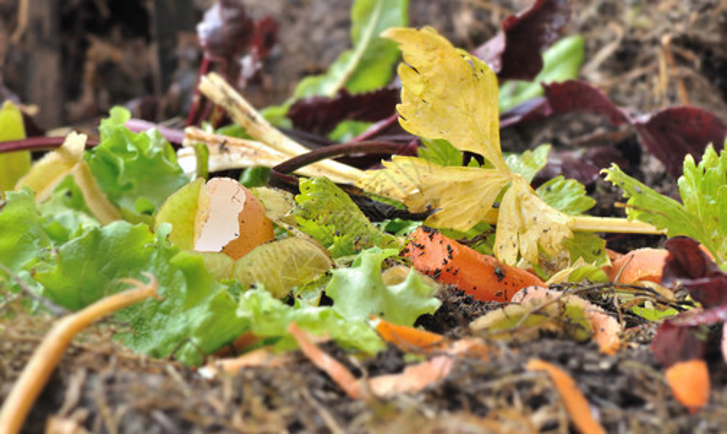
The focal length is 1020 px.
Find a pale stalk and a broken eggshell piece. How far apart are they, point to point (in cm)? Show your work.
Pale stalk: pixel (597, 224), depth ≈ 55.5 cm
Broken eggshell piece: pixel (230, 220), depth ≈ 51.9 cm
Gap in the image plane ≈ 19.5 cm
Depth gap = 55.5 - 51.9 = 3.6 cm
Distance = √(gap in the image plane² + depth gap²) = √(19.5² + 3.6²) = 19.8 cm
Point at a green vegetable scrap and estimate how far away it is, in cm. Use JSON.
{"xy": [305, 318], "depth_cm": 43.2}
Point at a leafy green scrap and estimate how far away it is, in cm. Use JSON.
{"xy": [149, 320], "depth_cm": 46.5}
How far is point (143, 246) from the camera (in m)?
0.484
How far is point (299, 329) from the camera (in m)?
0.420
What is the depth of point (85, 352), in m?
0.412
